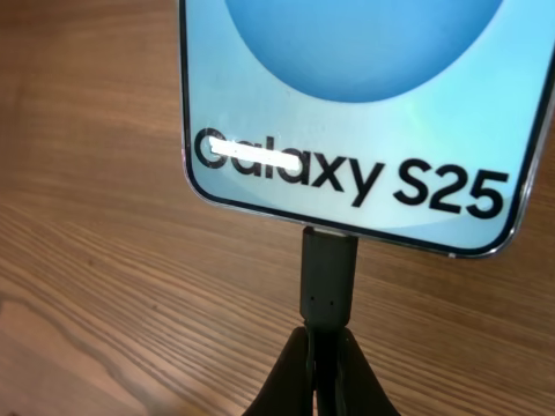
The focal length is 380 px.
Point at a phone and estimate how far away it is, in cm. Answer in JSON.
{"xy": [369, 103], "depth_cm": 6.5}
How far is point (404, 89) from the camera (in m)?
0.062
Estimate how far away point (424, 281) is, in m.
0.277
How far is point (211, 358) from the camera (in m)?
0.335
